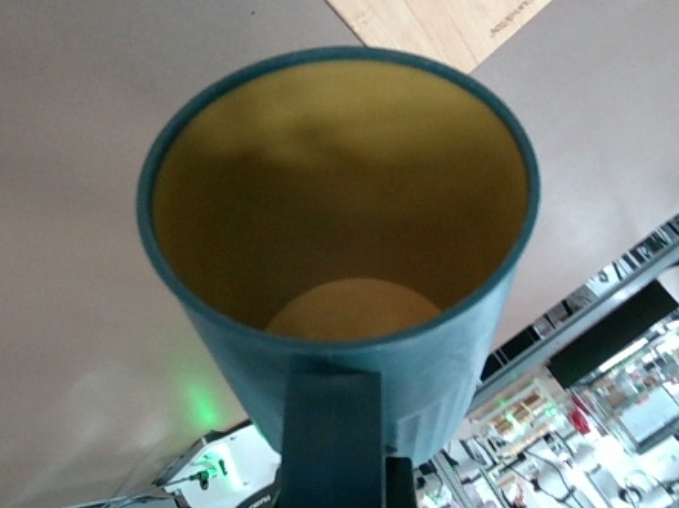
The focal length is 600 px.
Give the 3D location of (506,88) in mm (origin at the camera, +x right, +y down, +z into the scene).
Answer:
(175, -173, 621)

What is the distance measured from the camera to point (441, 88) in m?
0.131

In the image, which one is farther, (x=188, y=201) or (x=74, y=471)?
(x=74, y=471)

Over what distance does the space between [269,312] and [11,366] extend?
49.9 centimetres

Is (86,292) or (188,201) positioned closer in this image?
(188,201)

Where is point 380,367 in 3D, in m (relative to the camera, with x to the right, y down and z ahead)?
(0.007, 0.019, 0.101)

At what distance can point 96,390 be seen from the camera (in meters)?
0.692

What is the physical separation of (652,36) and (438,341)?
72.9 centimetres

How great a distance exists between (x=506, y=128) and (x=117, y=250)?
0.463 m

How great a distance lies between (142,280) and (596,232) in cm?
93.6

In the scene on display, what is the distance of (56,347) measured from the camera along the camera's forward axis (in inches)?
23.20

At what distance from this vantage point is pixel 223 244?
14.9 centimetres

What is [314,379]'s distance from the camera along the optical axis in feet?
0.328

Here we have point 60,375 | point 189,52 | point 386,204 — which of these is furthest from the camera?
point 60,375

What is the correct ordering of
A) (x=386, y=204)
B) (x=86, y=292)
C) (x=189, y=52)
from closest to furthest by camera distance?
1. (x=386, y=204)
2. (x=189, y=52)
3. (x=86, y=292)

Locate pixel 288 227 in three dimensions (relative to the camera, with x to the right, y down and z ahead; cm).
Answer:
(-1.4, -0.7, 16.4)

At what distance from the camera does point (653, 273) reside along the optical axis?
6.357 feet

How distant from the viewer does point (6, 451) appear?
0.700 metres

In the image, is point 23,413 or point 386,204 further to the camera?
point 23,413

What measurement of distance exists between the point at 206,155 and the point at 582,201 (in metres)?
0.973

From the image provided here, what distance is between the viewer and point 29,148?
0.409 m

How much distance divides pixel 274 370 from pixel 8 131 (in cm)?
36.1

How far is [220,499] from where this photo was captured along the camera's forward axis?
99.7 centimetres
